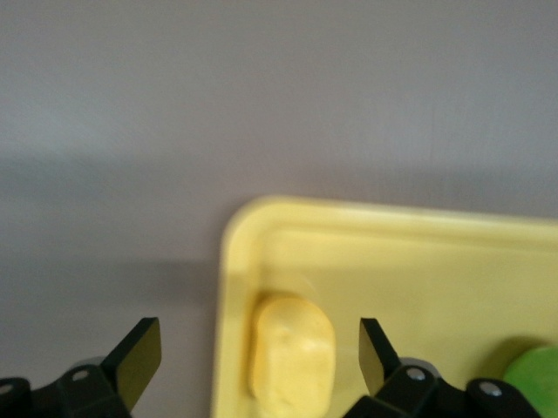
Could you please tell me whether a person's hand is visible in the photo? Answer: No, there is no person's hand visible in the photo.
The spot at pixel column 293, row 355 is how far from the camera? Tell me briefly. Answer: Somewhere near 238mm.
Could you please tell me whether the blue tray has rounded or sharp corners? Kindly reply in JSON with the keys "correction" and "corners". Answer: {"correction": "The tray is yellow, not blue.", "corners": "The visible corner is rounded."}
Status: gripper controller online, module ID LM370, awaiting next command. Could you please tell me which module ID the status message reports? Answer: The status message reports the module ID LM370.
What's the range from the camera to the spot at column 459, row 280? Tell me briefly. Answer: It's roughly 271mm from the lens.
how far away is the spot at pixel column 293, row 355 from the spot at column 122, row 317
Tell me briefly. Answer: The distance is about 138mm.
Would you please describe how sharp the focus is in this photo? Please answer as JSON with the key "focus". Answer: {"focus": "The photo is soft and somewhat blurry overall."}
